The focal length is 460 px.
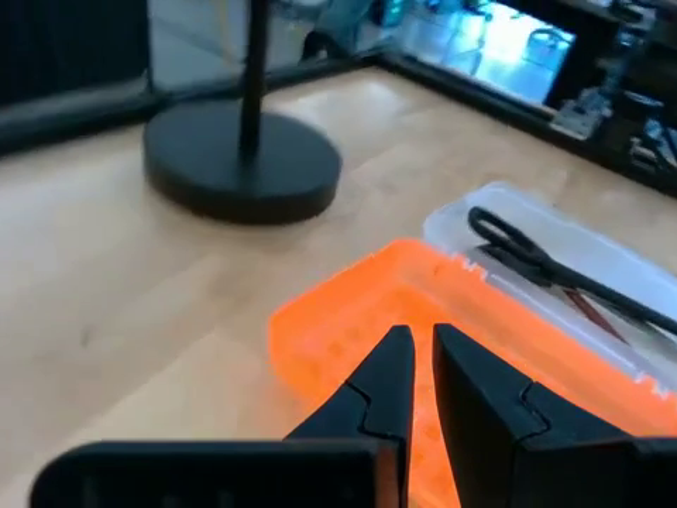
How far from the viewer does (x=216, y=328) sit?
26.4 centimetres

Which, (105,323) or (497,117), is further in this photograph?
(497,117)

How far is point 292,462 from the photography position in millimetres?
35

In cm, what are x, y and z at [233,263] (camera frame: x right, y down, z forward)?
(-6.8, 0.6, 30.5)

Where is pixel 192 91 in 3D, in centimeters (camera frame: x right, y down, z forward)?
(-13.9, -15.7, 45.4)

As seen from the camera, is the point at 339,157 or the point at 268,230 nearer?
the point at 268,230

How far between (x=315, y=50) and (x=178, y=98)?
0.313 metres

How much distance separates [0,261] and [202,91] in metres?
0.253

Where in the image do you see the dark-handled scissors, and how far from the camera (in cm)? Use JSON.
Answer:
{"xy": [570, 275], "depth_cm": 33.6}

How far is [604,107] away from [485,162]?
0.221m

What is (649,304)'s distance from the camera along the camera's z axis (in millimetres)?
337

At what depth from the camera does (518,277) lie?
1.104ft

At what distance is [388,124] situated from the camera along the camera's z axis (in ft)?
1.803

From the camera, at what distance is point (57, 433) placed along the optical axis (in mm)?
209

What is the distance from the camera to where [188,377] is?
238 millimetres

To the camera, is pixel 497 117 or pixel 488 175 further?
pixel 497 117

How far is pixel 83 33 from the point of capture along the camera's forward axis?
211.9 centimetres

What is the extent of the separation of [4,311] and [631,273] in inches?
16.42
